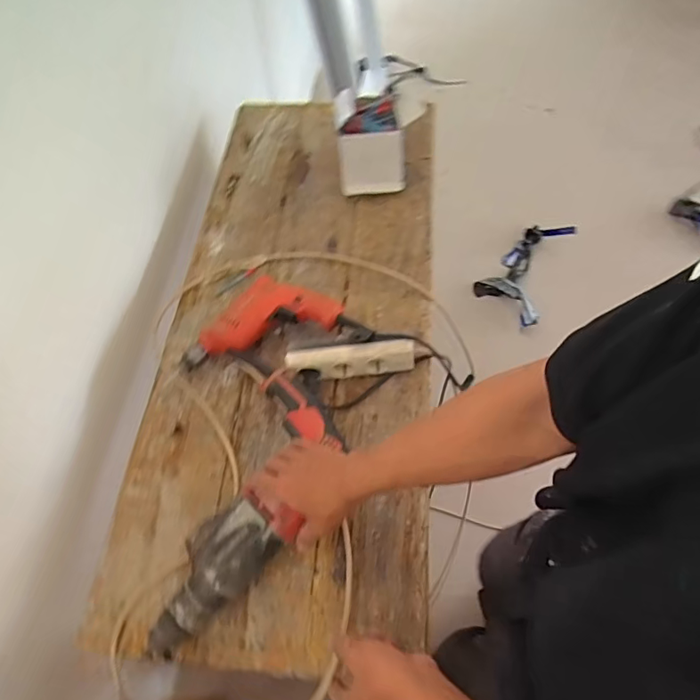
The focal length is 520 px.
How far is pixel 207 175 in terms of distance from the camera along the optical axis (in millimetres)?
1152

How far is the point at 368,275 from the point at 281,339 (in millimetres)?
190

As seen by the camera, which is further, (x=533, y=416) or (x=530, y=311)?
(x=530, y=311)

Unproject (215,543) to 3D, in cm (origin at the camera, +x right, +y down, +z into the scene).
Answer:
(-16.7, 24.0, 63.5)

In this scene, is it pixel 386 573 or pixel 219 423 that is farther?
pixel 219 423

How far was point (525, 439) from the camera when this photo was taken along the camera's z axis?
448 millimetres

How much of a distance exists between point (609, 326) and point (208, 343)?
592mm

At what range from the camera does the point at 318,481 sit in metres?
0.569

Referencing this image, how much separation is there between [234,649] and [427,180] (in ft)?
2.846

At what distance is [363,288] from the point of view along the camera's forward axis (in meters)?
0.904

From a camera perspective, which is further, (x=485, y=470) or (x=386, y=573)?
(x=386, y=573)

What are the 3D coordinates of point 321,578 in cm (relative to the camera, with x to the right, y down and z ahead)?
(-3.7, 29.5, 66.0)

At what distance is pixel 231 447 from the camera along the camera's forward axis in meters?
0.748

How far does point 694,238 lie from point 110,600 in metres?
2.029

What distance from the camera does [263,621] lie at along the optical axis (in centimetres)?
64.2

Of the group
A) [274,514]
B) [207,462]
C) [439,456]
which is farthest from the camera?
[207,462]

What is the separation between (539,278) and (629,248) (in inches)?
14.28

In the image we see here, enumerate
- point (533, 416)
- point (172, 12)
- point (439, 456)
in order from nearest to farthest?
point (533, 416) → point (439, 456) → point (172, 12)

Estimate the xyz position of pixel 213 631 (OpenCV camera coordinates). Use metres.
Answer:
(-0.173, 0.356, 0.646)

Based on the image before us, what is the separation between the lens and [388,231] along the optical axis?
3.184 feet

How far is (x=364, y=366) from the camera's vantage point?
788 mm

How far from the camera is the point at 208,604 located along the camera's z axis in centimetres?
61.5

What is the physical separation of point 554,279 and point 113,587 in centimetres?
155.5
